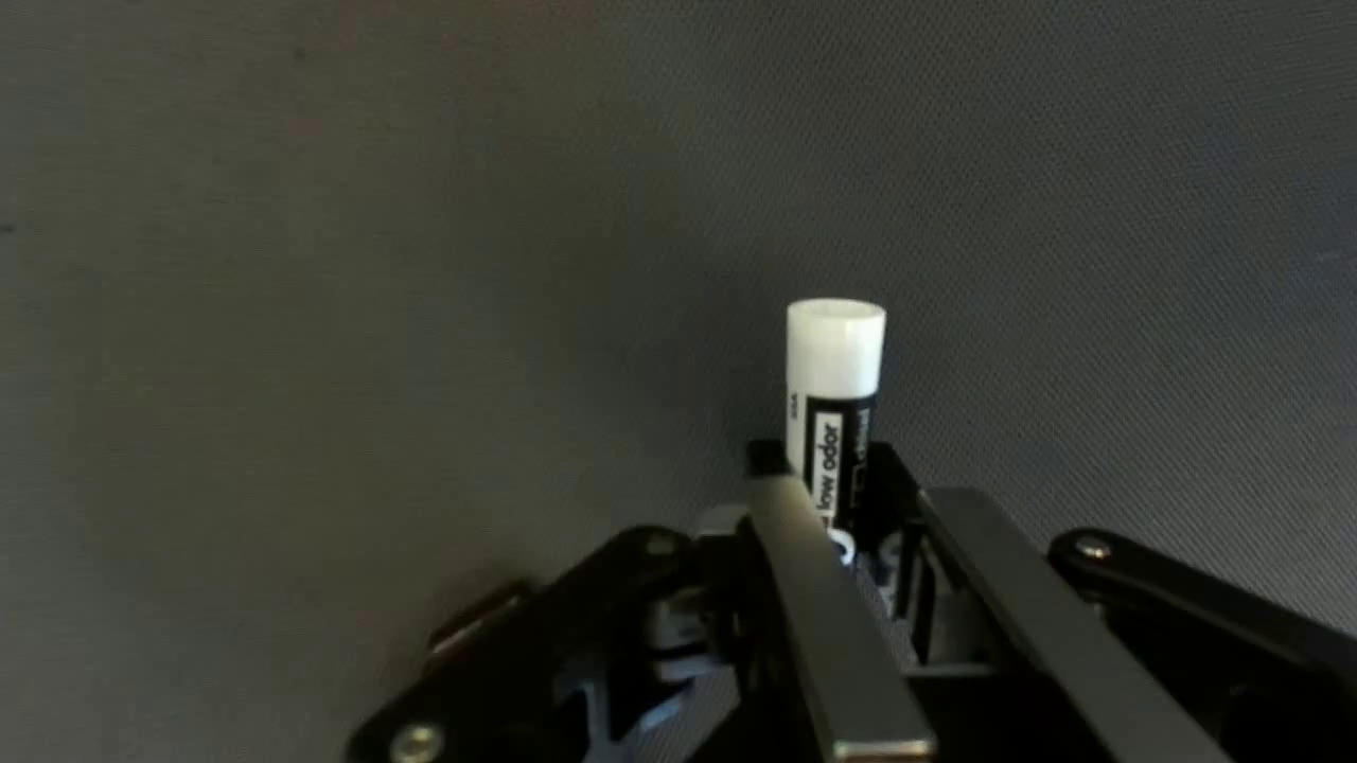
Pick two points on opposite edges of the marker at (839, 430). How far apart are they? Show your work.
True size ≈ 1.6 cm
Endpoints: (785, 426), (870, 433)
Size in pixels = √((870 − 785)² + (433 − 426)²) = 85 px
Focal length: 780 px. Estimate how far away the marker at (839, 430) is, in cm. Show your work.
Distance = focal length × true size ÷ size in pixels = 780 × 1.6 ÷ 85 = 14.7 cm
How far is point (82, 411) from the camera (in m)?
0.170
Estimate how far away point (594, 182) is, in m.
0.174
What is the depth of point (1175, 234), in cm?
18.9
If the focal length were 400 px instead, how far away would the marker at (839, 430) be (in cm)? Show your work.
Distance = focal length × true size ÷ size in pixels = 400 × 1.6 ÷ 85 = 7.5 cm
